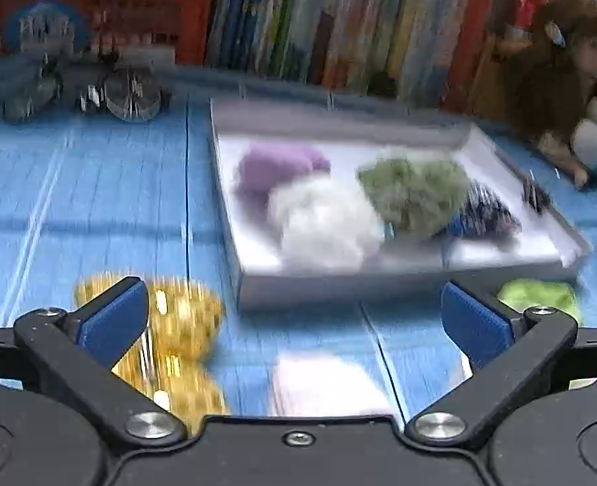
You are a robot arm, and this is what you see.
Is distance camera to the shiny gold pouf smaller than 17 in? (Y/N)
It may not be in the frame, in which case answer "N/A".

Y

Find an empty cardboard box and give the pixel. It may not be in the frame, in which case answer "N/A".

N/A

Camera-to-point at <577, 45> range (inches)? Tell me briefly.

Somewhere near 20.9 in.

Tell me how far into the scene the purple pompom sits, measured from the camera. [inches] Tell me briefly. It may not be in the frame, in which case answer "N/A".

Roughly 14.1 in from the viewpoint.

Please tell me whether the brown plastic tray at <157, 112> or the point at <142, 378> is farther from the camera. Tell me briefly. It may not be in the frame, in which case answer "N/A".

N/A

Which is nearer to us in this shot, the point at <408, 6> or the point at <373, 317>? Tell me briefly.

The point at <373, 317> is in front.

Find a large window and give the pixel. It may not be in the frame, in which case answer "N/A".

N/A

